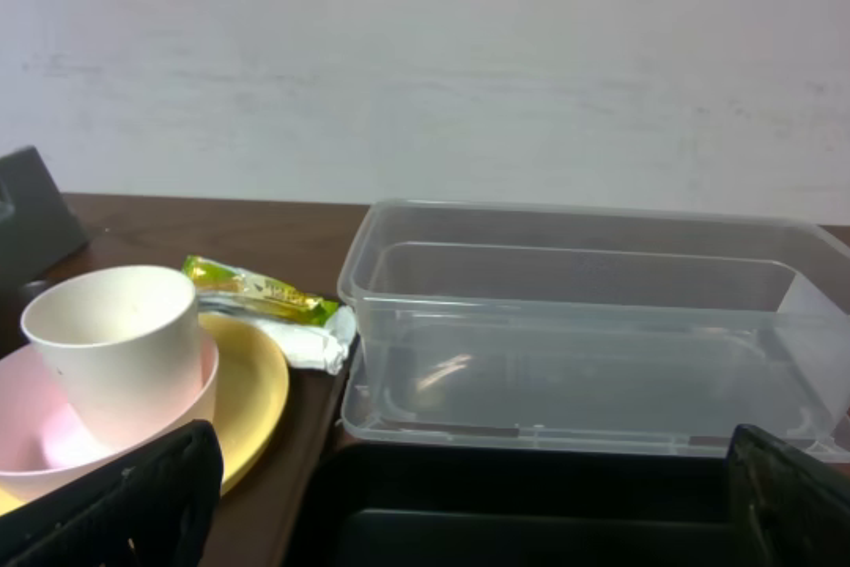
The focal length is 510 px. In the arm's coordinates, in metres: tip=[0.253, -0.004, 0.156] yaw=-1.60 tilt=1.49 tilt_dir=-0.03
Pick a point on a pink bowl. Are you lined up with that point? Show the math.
Pink bowl: at (35, 449)
Going straight down, the gripper lands: below the picture
Offset right in the picture ≈ -0.233 m
Offset up in the picture ≈ 0.127 m
Picture right, in the arm's axes = (cos(yaw), sin(yaw)) = (cos(-1.60), sin(-1.60)) = (-0.029, -1.000)
Picture up, in the arm's axes = (-sin(yaw), cos(yaw)) = (1.000, -0.029)
Move = offset right * picture right + offset up * picture up = -0.233 * (-0.029, -1.000) + 0.127 * (1.000, -0.029) = (0.134, 0.229) m
Target = tip + move = (0.253, -0.004) + (0.134, 0.229) = (0.387, 0.225) m
Distance to move = sqrt(0.134^2 + 0.229^2) = 0.265 m
Lined up (within 0.02 m)? 0.265 >= 0.02, so no
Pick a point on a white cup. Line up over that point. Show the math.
White cup: at (109, 325)
Going straight down, the gripper lands: below the picture
Offset right in the picture ≈ -0.196 m
Offset up in the picture ≈ 0.163 m
Picture right, in the arm's axes = (cos(yaw), sin(yaw)) = (cos(-1.60), sin(-1.60)) = (-0.029, -1.000)
Picture up, in the arm's axes = (-sin(yaw), cos(yaw)) = (1.000, -0.029)
Move = offset right * picture right + offset up * picture up = -0.196 * (-0.029, -1.000) + 0.163 * (1.000, -0.029) = (0.169, 0.191) m
Target = tip + move = (0.253, -0.004) + (0.169, 0.191) = (0.422, 0.187) m
Distance to move = sqrt(0.169^2 + 0.191^2) = 0.255 m
Lined up to begin with (within 0.02 m)? 0.255 >= 0.02, so no
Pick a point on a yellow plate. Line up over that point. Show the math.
Yellow plate: at (252, 361)
Going straight down, the gripper lands: below the picture
Offset right in the picture ≈ -0.141 m
Offset up in the picture ≈ 0.201 m
Picture right, in the arm's axes = (cos(yaw), sin(yaw)) = (cos(-1.60), sin(-1.60)) = (-0.029, -1.000)
Picture up, in the arm's axes = (-sin(yaw), cos(yaw)) = (1.000, -0.029)
Move = offset right * picture right + offset up * picture up = -0.141 * (-0.029, -1.000) + 0.201 * (1.000, -0.029) = (0.205, 0.135) m
Target = tip + move = (0.253, -0.004) + (0.205, 0.135) = (0.458, 0.131) m
Distance to move = sqrt(0.205^2 + 0.135^2) = 0.245 m
Lined up to begin with (within 0.02 m)? 0.245 >= 0.02, so no
